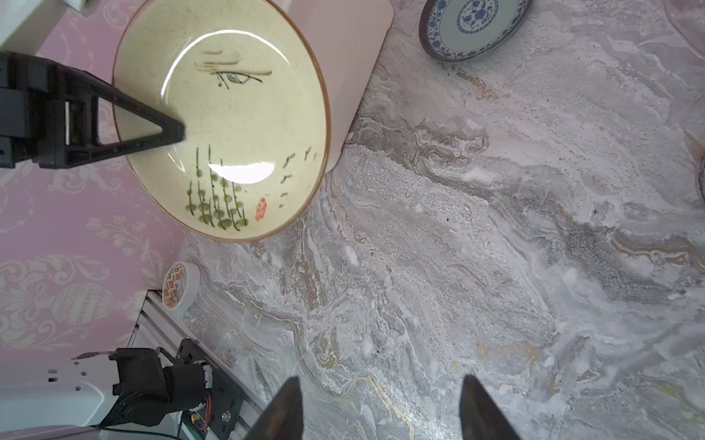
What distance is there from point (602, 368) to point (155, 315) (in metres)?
0.794

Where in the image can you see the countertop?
[465,251]

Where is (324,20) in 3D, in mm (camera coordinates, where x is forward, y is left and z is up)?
(408, 34, 235)

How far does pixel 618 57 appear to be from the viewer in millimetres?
306

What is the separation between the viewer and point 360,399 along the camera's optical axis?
400 mm

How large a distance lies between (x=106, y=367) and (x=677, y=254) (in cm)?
64.8

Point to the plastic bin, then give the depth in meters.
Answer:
(338,24), 0.428 meters

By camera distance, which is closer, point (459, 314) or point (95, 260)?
point (459, 314)

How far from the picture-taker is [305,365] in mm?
462

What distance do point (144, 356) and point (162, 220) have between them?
354 millimetres

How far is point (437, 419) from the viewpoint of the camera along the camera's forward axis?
1.116ft

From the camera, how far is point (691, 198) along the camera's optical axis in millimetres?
252

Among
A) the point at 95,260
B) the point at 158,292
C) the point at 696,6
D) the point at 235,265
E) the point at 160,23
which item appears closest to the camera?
the point at 160,23

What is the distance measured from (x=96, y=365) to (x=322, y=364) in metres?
0.295

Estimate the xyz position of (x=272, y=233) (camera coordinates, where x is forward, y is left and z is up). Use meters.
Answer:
(0.262, 0.061, -0.009)

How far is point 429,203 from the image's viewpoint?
1.313 feet

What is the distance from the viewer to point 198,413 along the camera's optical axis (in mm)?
555

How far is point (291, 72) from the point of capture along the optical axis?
242mm

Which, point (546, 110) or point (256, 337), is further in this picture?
point (256, 337)
